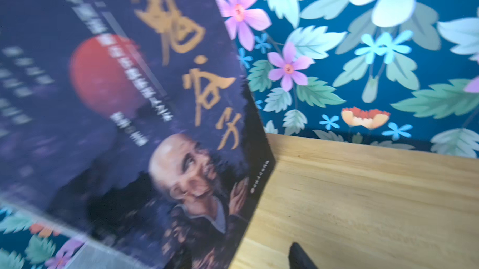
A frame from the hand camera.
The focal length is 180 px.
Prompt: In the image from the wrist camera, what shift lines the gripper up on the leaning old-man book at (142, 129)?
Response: left by 5.5 centimeters; up by 5.1 centimeters

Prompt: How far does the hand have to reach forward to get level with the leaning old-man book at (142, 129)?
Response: 3.8 centimeters

